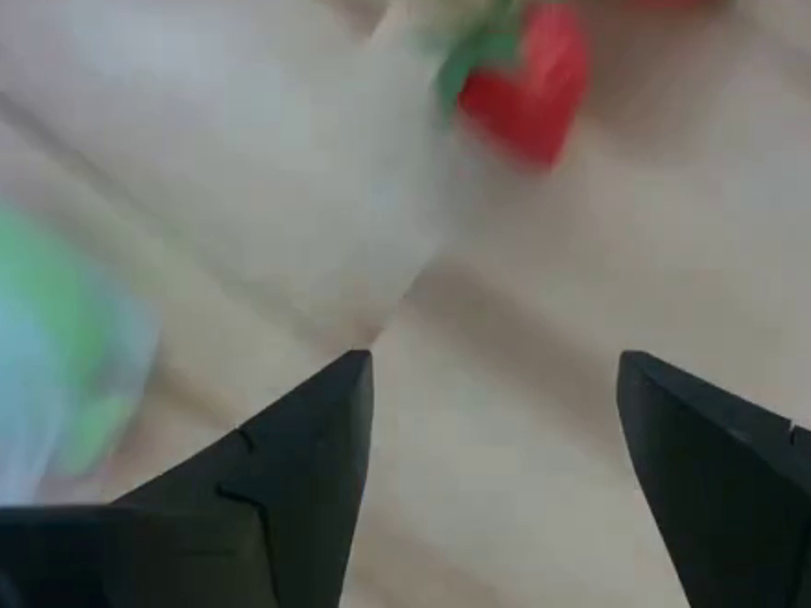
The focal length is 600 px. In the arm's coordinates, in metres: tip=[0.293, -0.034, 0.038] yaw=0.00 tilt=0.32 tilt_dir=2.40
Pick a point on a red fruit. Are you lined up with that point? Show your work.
Red fruit: pixel (520, 102)
Spot straight below the gripper: (539, 320)
Offset right in the picture ~ -0.002 m
Offset up in the picture ~ 0.050 m
Picture right, in the arm's axes = (cos(yaw), sin(yaw)) = (cos(0.00), sin(0.00)) = (1.000, 0.000)
Picture up, in the arm's axes = (-sin(yaw), cos(yaw)) = (0.000, 1.000)
Move = offset right * picture right + offset up * picture up = -0.002 * (1.000, 0.000) + 0.050 * (0.000, 1.000) = (-0.002, 0.050) m
Goal = tip + move = (0.293, -0.034) + (-0.002, 0.050) = (0.291, 0.016) m
Distance to move = sqrt((-0.002)**2 + 0.050**2) = 0.050 m
Lined up (within 0.02 m)? 0.050 >= 0.02, so no
